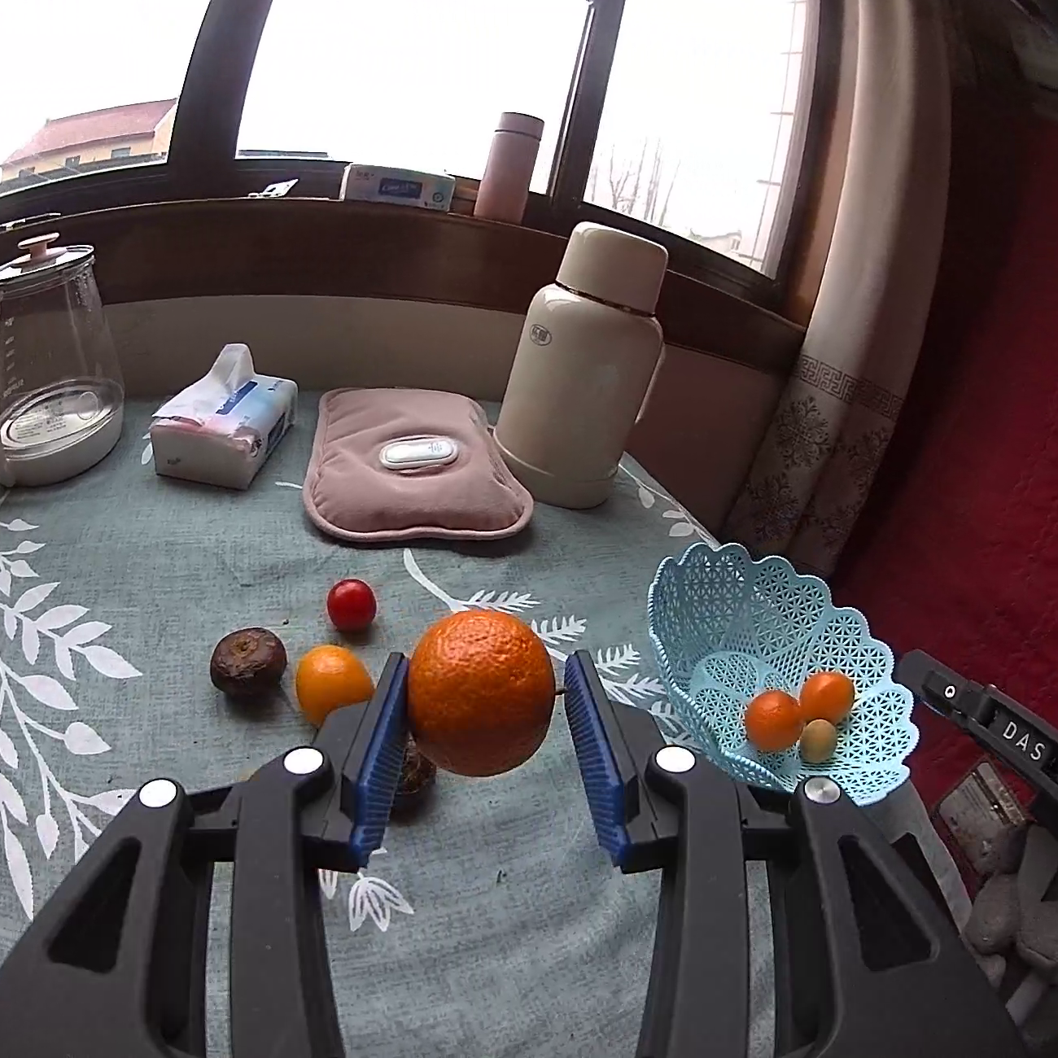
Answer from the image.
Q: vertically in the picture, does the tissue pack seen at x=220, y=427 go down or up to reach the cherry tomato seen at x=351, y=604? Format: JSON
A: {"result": "down"}
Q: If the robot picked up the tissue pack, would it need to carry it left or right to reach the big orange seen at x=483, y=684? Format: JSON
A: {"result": "right"}
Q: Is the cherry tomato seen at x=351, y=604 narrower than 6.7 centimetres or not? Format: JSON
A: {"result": true}
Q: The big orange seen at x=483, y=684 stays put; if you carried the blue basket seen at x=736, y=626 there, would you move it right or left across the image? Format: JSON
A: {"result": "left"}
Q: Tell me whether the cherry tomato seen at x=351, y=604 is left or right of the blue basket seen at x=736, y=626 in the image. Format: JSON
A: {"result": "left"}
